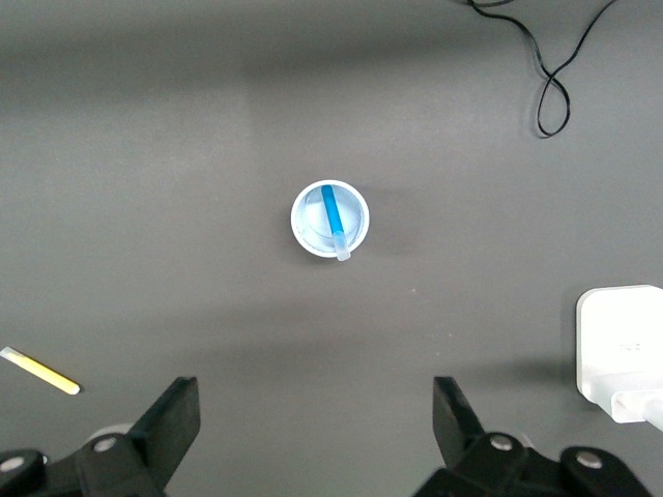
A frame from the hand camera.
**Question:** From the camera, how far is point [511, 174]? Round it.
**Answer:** 21 inches

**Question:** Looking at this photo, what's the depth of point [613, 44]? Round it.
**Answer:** 20 inches

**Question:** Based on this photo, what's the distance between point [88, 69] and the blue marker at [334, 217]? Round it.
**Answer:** 16 inches

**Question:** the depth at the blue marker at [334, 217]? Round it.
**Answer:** 20 inches

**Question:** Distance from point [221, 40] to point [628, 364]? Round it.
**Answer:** 28 inches

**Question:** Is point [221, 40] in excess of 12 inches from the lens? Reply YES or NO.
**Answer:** YES

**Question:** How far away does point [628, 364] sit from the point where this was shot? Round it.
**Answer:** 22 inches

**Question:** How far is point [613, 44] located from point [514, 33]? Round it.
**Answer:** 5 inches

